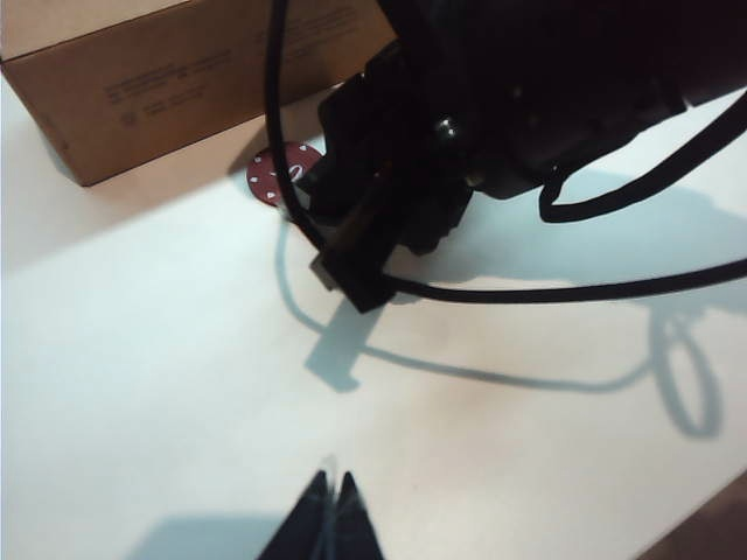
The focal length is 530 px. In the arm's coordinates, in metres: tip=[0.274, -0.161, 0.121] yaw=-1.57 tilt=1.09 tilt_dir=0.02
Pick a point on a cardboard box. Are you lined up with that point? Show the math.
Cardboard box: at (120, 93)
Going straight down, the gripper lands at: (360, 556)
Offset right in the image ≈ -0.104 m
Offset up in the image ≈ 0.164 m
Image right, in the arm's axes = (cos(yaw), sin(yaw)) = (cos(-1.57), sin(-1.57)) = (0.001, -1.000)
Image up, in the arm's axes = (-sin(yaw), cos(yaw)) = (1.000, 0.001)
Move = offset right · image right + offset up · image up = -0.104 · (0.001, -1.000) + 0.164 · (1.000, 0.001) = (0.164, 0.104) m
Goal = tip + move = (0.274, -0.161) + (0.164, 0.104) = (0.438, -0.057) m
Length of the move = √(0.164² + 0.104²) = 0.194 m
Lined up (within 0.02 m)? 0.194 ≥ 0.02, so no
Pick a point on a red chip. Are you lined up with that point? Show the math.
Red chip: at (301, 156)
Going straight down, the gripper lands at: (360, 556)
Offset right in the image ≈ -0.035 m
Offset up in the image ≈ 0.170 m
Image right, in the arm's axes = (cos(yaw), sin(yaw)) = (cos(-1.57), sin(-1.57)) = (0.001, -1.000)
Image up, in the arm's axes = (-sin(yaw), cos(yaw)) = (1.000, 0.001)
Move = offset right · image right + offset up · image up = -0.035 · (0.001, -1.000) + 0.170 · (1.000, 0.001) = (0.170, 0.035) m
Goal = tip + move = (0.274, -0.161) + (0.170, 0.035) = (0.444, -0.126) m
Length of the move = √(0.170² + 0.035²) = 0.174 m
Lined up (within 0.02 m)? 0.174 ≥ 0.02, so no
